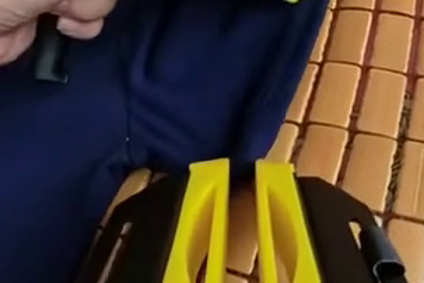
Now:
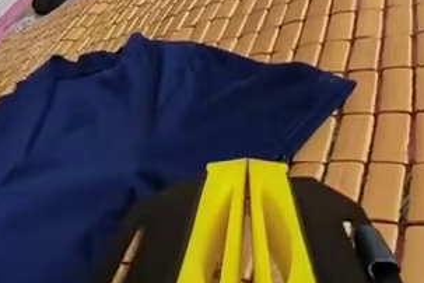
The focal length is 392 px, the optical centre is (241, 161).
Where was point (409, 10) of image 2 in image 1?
out of view
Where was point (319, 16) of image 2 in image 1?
out of view
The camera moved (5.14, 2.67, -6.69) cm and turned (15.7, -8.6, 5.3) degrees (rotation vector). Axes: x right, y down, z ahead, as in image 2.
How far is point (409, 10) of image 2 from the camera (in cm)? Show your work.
In image 1: out of view, so can't triangulate
Depth by eye ~ 28.5 cm
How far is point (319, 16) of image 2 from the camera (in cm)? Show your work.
In image 1: out of view, so can't triangulate
Depth by eye ~ 33.0 cm
